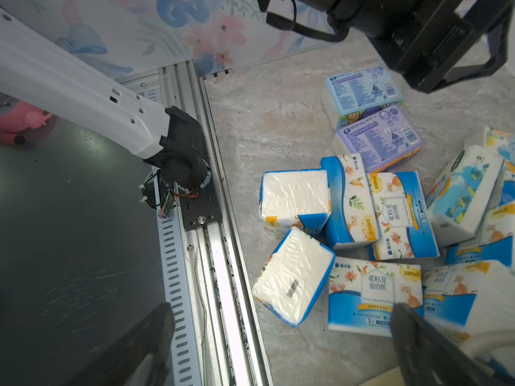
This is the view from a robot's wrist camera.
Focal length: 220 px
The Euclidean distance from the gripper fingertips to the white-ended pack at pixel x=293, y=276 is 16.7 centimetres.
